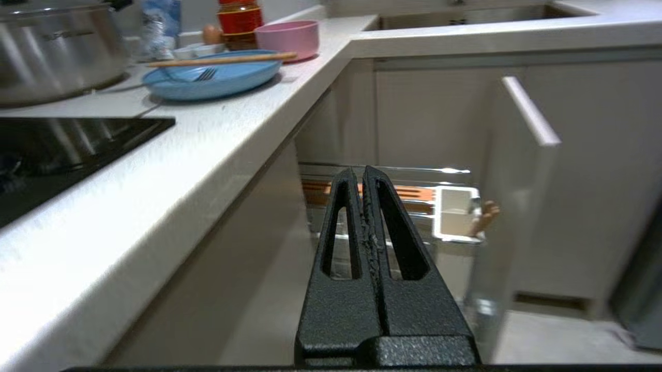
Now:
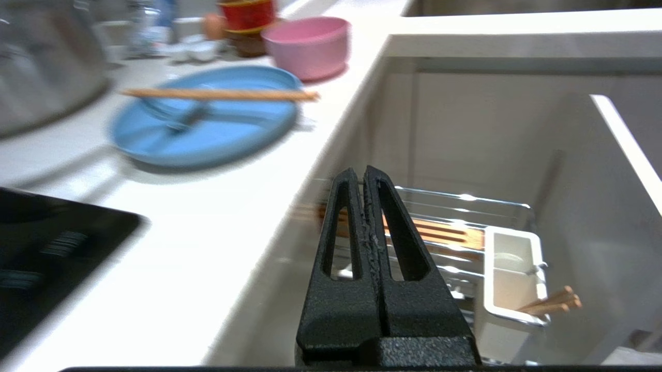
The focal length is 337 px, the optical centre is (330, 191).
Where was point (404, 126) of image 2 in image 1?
[368, 117]
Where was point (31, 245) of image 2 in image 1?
[93, 131]
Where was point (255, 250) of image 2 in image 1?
[249, 124]
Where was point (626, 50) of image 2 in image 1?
[524, 45]
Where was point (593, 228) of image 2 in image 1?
[510, 170]
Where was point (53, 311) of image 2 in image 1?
[117, 150]
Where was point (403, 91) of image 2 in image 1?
[365, 87]
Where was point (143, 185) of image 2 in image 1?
[166, 108]
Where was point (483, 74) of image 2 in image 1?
[425, 69]
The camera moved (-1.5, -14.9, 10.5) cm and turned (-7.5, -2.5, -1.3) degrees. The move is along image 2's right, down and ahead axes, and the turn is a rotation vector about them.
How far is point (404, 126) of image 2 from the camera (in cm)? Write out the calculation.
Same point in image 1: (368, 117)
Lens distortion: small
With the camera's turn undone = (368, 117) rotated by (7.5, 2.5, 1.3) degrees = (387, 70)
Shift in y = 70 − 126 = -56 px
Pixels from centre = 70 − 191 = -121 px
Depth = (focal length × move down − pixels from centre × move ahead) / shift = (337 × (-14.9) − (-121) × 10.5) / (-56) = (-5021.3 − (-1270.5)) / (-56) = -3750.8 / (-56) = 67.0 cm
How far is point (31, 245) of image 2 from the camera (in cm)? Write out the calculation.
Same point in image 1: (93, 131)
Lens distortion: small
With the camera's turn undone = (93, 131) rotated by (7.5, 2.5, 1.3) degrees = (109, 81)
Shift in y = 81 − 245 = -164 px
Pixels from centre = 81 − 191 = -110 px
Depth = (focal length × move down − pixels from centre × move ahead) / shift = (337 × (-14.9) − (-110) × 10.5) / (-164) = (-5021.3 − (-1155)) / (-164) = -3866.3 / (-164) = 23.6 cm
